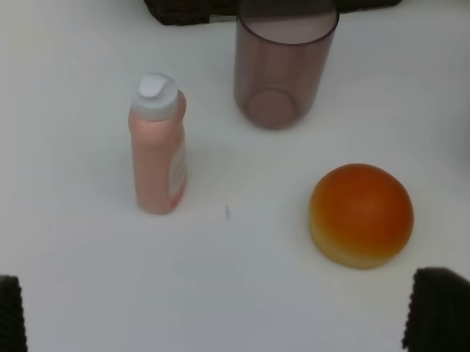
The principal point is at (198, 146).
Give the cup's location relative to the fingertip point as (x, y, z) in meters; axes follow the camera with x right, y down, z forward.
0.052, -0.090, 0.261
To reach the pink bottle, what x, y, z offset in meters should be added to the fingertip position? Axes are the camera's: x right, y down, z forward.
-0.026, -0.031, 0.227
